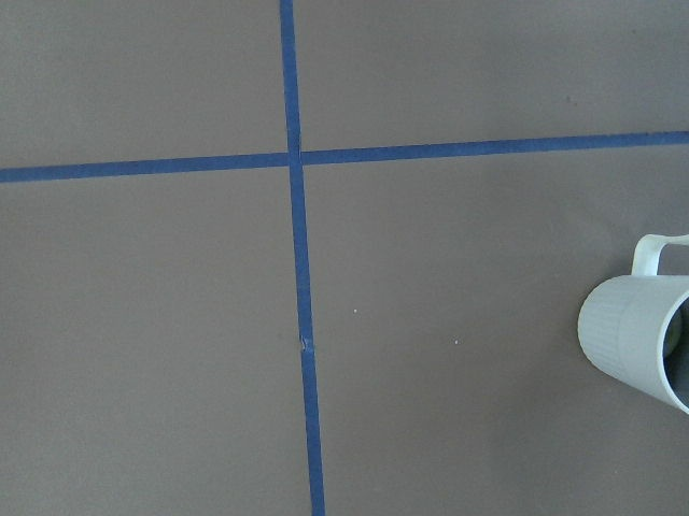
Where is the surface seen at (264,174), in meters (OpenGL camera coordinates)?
(-0.060, 0.064, -0.372)

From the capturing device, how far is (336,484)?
1.217 feet

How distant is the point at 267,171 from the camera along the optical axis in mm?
372

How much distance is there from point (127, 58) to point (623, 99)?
376 mm

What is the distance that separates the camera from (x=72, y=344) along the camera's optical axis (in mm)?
365

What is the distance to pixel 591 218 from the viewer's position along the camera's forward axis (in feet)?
1.251

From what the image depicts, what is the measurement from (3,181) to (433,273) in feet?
1.058

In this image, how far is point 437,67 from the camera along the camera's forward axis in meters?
0.379

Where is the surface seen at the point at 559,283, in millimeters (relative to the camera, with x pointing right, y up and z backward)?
(162, -17, -379)

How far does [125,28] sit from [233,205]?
0.154 meters

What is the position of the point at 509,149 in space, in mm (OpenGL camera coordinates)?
(125, 84, -379)

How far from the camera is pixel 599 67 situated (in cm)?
38.3

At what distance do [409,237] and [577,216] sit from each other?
129mm

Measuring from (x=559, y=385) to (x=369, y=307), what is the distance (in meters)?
0.155

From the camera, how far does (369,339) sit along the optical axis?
1.226 feet

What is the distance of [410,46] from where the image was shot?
0.378m

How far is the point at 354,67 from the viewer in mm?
376

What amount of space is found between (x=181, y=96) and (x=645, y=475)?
1.483 feet
